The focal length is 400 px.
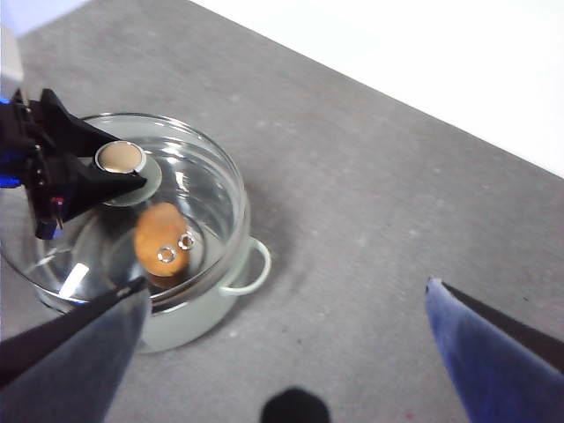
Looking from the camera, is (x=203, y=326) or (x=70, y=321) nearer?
(x=70, y=321)

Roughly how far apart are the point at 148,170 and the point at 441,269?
0.44 meters

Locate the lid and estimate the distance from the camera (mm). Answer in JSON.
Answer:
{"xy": [206, 176], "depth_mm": 499}

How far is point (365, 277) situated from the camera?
580 millimetres

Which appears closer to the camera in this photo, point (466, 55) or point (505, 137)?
point (466, 55)

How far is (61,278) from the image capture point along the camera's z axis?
16.38 inches

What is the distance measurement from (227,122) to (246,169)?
112 millimetres

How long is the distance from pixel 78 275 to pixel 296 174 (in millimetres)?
356

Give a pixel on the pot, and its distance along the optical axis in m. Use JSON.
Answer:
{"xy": [239, 281], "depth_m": 0.443}

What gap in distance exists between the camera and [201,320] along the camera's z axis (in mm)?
448

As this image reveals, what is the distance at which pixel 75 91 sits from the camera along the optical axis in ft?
2.34

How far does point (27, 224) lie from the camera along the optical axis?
0.42 meters

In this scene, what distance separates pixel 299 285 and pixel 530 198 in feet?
1.46

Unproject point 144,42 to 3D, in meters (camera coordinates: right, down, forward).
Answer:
(-0.292, -0.341, 0.811)

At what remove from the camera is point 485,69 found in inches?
26.78

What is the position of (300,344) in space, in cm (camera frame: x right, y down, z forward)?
(1.4, 17.4, 51.8)

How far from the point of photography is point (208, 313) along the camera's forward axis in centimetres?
45.0

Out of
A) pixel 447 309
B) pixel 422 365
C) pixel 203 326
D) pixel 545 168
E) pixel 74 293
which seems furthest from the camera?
pixel 545 168

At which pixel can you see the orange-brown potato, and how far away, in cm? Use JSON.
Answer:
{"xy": [158, 238], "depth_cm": 45.6}

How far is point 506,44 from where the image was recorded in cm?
63.7
